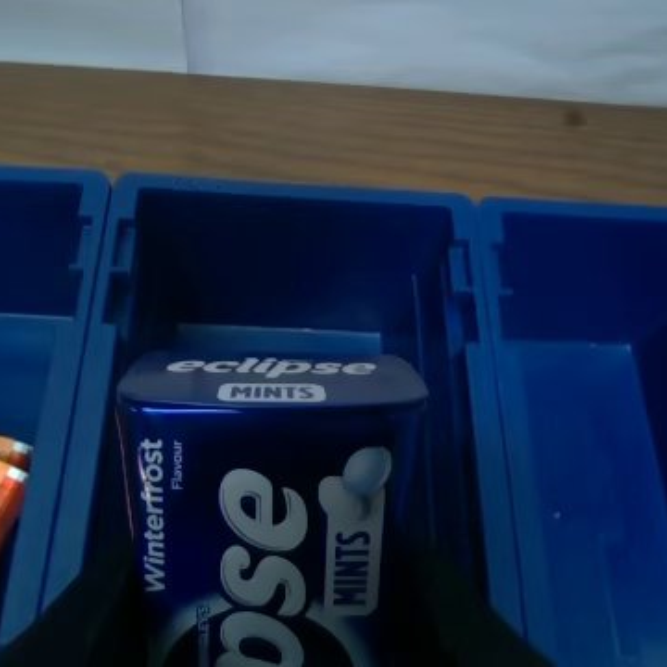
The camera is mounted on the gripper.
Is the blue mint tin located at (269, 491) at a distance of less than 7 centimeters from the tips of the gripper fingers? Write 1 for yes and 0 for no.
1
